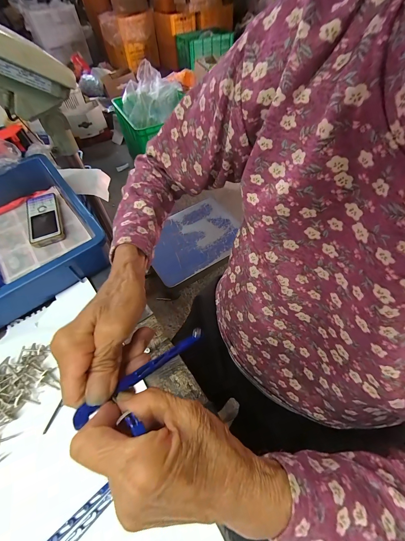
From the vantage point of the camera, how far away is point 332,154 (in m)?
0.15

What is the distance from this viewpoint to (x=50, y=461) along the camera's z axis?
0.832ft

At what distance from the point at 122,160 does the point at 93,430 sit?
95.99 inches

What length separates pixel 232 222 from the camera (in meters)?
1.21

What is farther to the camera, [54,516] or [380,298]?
[54,516]

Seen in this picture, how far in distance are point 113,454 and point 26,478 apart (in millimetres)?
234

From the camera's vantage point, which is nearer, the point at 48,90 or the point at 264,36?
the point at 264,36

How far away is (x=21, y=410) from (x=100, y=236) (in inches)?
9.37

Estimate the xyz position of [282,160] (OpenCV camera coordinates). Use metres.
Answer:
(0.062, -0.085, 0.179)

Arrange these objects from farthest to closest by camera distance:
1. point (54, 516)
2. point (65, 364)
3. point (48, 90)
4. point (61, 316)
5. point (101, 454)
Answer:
1. point (48, 90)
2. point (61, 316)
3. point (54, 516)
4. point (65, 364)
5. point (101, 454)

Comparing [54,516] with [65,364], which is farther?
[54,516]

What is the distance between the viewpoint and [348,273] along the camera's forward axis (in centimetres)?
17.7

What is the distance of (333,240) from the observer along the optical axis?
180 millimetres

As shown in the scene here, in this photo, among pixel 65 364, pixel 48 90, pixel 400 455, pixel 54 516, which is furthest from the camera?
pixel 48 90

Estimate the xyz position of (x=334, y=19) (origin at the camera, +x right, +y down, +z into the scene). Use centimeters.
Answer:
(7.4, -14.1, 13.0)

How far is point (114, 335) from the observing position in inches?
6.41

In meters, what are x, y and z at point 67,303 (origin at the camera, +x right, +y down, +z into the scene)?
(-0.212, 0.052, 0.363)

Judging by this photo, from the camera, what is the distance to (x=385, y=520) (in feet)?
0.46

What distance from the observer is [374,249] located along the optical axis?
5.85 inches

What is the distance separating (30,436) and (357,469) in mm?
329

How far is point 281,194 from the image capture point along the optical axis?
0.18 meters

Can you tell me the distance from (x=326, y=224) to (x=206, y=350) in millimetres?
294

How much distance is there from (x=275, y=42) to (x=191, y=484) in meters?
0.27
